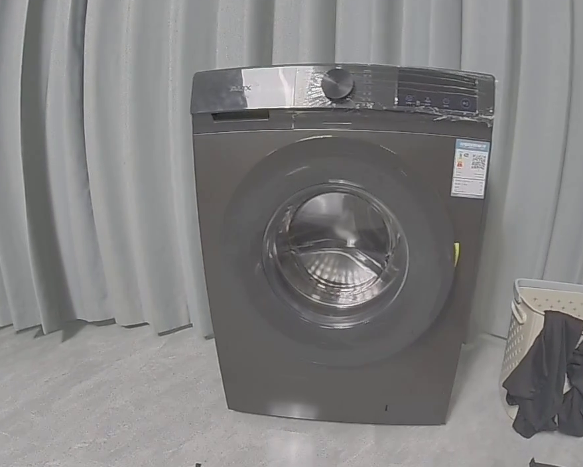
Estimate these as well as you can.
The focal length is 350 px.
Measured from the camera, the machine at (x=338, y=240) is 0.759 meters away.
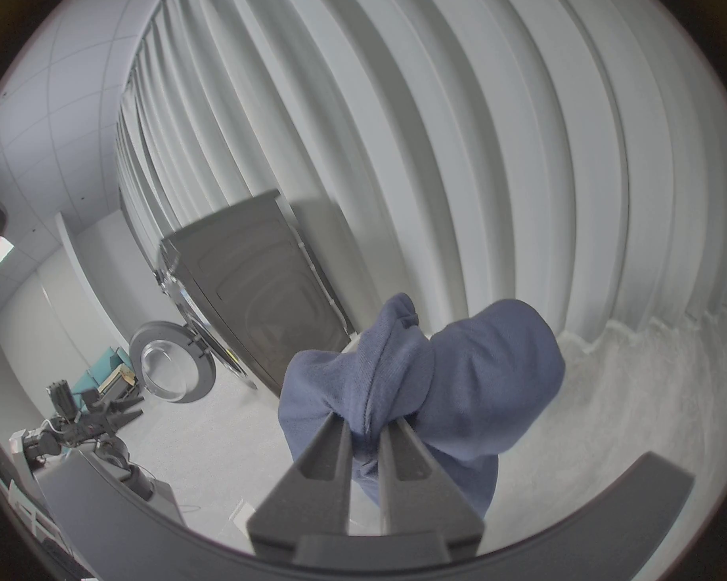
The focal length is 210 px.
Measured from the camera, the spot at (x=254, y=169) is 0.741 meters away.
